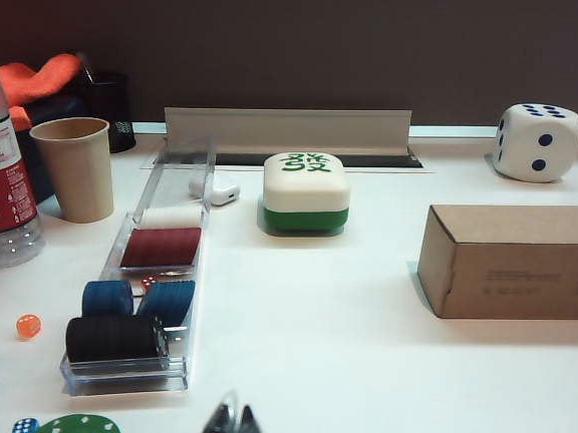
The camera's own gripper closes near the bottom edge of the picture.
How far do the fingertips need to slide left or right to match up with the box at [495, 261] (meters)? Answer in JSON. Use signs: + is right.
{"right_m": 0.16}
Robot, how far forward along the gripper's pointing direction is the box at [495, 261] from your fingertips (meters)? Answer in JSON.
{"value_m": 0.22}
